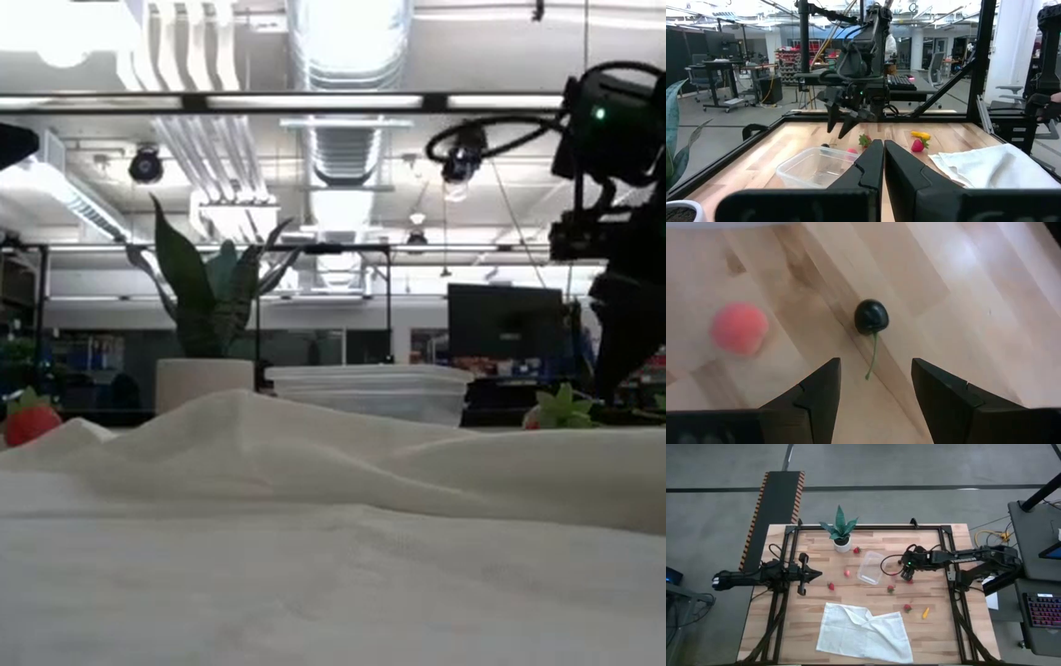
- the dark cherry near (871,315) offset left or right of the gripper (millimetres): left 5
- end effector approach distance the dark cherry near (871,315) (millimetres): 41
